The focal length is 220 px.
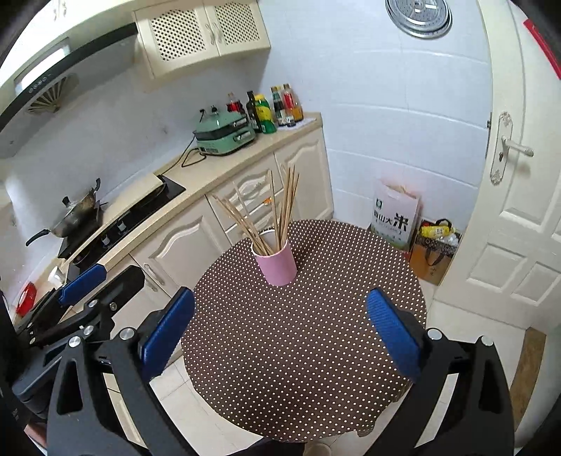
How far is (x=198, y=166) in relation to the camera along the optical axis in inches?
40.01

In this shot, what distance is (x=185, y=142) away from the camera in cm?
118.5

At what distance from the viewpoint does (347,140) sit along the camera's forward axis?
1.112 meters

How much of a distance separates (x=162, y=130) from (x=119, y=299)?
4.252ft

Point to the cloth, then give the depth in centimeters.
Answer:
(301, 350), 36.1 centimeters

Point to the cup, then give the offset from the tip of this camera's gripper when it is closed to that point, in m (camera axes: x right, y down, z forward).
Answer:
[276, 263], offset (-0.008, 0.033, 0.310)

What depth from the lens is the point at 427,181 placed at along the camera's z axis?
88.5 cm

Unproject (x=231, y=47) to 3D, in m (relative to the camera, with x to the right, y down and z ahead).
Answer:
(-0.264, -0.975, 0.833)

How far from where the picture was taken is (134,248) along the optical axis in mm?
689

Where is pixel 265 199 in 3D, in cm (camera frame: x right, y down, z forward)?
(-7.3, -15.0, 108.7)

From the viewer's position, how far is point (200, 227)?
2.889 ft

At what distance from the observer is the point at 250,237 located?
45.2 cm

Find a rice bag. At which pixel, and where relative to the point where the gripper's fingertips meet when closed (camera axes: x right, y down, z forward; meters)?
[394,219], offset (0.583, -0.090, 0.871)

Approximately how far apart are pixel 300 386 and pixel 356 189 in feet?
3.949

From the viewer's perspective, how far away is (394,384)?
10.16 inches

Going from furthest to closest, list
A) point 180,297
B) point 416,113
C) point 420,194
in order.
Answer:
point 420,194 → point 416,113 → point 180,297

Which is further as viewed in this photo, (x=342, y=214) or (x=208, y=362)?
(x=342, y=214)

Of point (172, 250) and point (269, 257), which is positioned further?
point (172, 250)

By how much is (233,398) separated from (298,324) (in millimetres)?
203

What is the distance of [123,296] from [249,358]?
34.5cm
